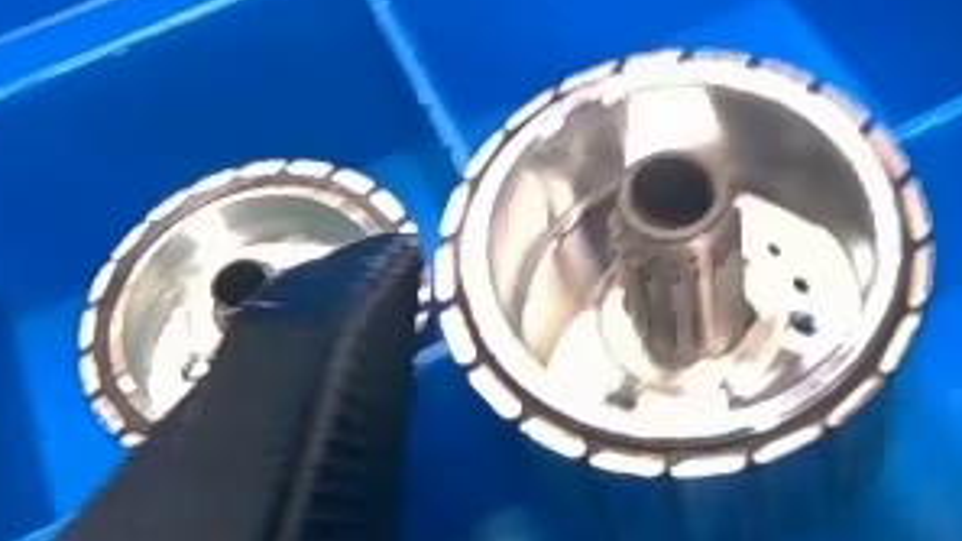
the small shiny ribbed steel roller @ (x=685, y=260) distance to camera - 100 millimetres
